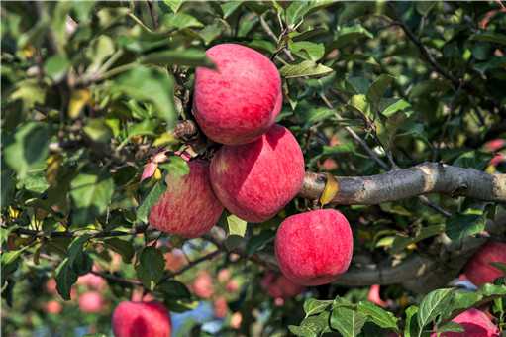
Operator: Depth estimate for the apple seen at (237, 94), please.
A) 3152 mm B) 902 mm C) 1686 mm D) 5890 mm
Robot: B
Operator: Depth reading at the yellow leaf seen at (329, 190)?
A) 558 mm B) 307 mm C) 1016 mm
Robot: C
Operator: I'd like the distance from the camera to the spot at (414, 174).
A) 1039 mm B) 703 mm C) 476 mm
Robot: A
Operator: I'm trying to figure out if the green leaf seen at (178, 58) or the spot at (293, 11) is closer to the camera. Which?
A) the green leaf seen at (178, 58) B) the spot at (293, 11)
Robot: A
Operator: Is the camera closer to the spot at (98, 78) than to the spot at (442, 254)?
A) No B) Yes
Robot: B
Operator: Can you measure the spot at (293, 11) to the apple seen at (237, 94)?
A) 220 mm B) 105 mm C) 462 mm
Robot: A
